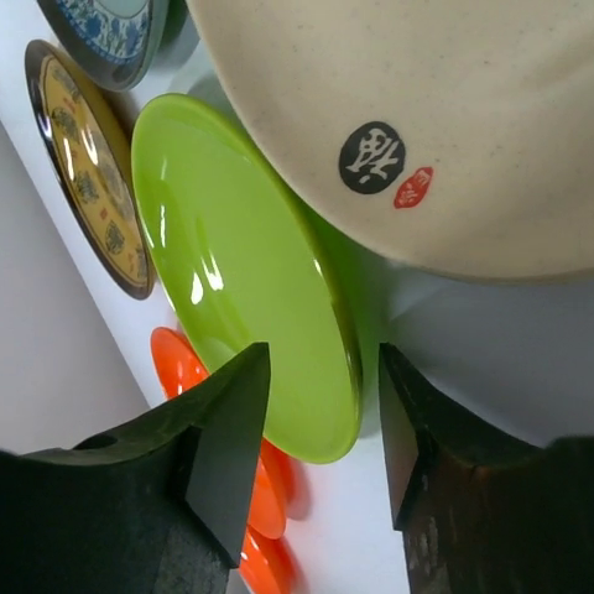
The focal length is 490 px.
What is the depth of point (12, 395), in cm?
55.2
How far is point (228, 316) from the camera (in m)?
0.234
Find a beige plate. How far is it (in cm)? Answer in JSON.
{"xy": [491, 141], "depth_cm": 9.2}
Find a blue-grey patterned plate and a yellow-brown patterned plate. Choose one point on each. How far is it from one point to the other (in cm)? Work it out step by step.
Blue-grey patterned plate: pixel (111, 37), depth: about 20.0 cm
Yellow-brown patterned plate: pixel (87, 142), depth: about 29.7 cm
Difference across the image: about 6.3 cm
Depth difference = 29.7 - 20.0 = 9.7 cm
Straight-line distance = sqrt(difference across the image^2 + depth difference^2) = sqrt(6.3^2 + 9.7^2) = 11.6 cm
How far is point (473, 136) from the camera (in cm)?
9.4
